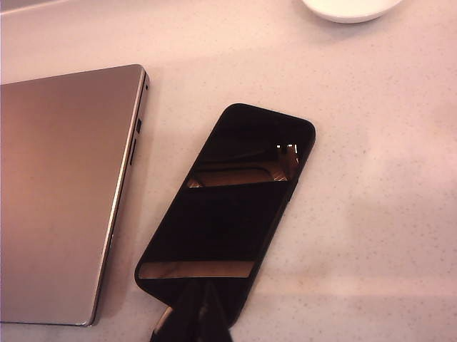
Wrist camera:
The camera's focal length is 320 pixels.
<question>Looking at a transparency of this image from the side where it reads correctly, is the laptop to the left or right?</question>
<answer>left</answer>
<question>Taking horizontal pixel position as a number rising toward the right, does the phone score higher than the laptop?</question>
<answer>yes</answer>
